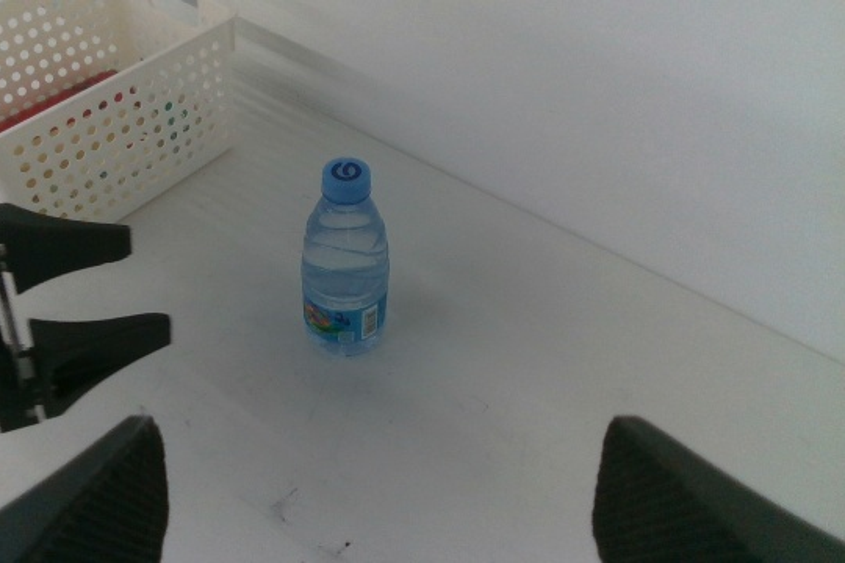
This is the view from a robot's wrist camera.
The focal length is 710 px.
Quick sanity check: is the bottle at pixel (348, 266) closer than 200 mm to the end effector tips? No.
